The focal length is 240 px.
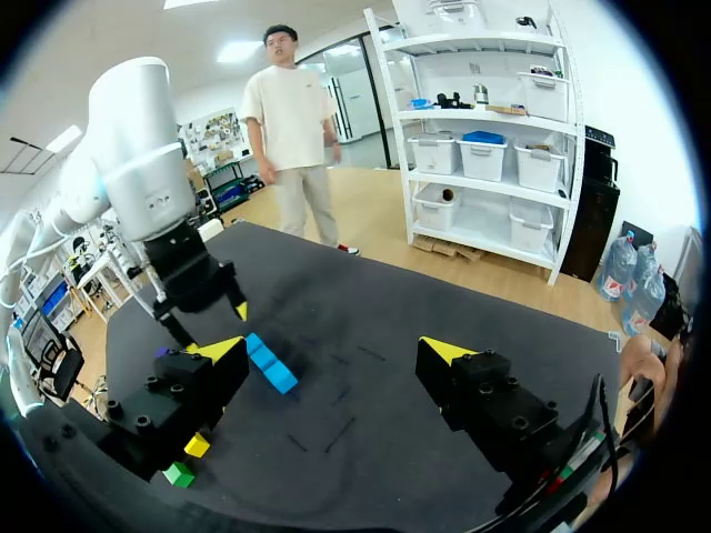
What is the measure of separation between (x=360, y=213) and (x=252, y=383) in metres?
2.094

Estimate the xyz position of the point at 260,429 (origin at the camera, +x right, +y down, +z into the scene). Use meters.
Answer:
(-0.106, 0.226, 0.238)

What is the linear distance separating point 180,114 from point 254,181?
1952 mm

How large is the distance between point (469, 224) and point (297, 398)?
60.56 inches

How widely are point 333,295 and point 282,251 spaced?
236 mm

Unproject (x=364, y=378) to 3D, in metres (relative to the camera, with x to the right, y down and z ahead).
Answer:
(0.032, 0.157, 0.281)

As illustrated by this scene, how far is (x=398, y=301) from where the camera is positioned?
37.8 centimetres

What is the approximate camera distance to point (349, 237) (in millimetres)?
1985

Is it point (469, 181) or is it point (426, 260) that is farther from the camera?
point (426, 260)

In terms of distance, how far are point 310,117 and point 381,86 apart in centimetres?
225.0

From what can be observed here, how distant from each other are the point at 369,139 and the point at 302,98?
2.499m

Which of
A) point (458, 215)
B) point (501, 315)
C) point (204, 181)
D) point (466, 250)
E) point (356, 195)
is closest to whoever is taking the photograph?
point (501, 315)

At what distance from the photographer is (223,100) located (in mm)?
3176

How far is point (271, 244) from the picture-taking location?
25.15 inches

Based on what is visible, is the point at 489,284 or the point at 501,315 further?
the point at 489,284

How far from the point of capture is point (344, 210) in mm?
2420

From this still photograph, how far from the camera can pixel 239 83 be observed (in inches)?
126.15

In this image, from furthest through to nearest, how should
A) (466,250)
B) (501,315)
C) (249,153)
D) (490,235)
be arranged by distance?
(249,153)
(466,250)
(490,235)
(501,315)

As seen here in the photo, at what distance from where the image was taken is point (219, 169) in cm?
347.6

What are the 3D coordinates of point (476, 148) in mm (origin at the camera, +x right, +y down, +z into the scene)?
(728, -598, 1010)

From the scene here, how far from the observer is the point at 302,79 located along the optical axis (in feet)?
3.204

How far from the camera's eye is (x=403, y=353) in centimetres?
29.7

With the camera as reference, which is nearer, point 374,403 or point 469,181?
point 374,403
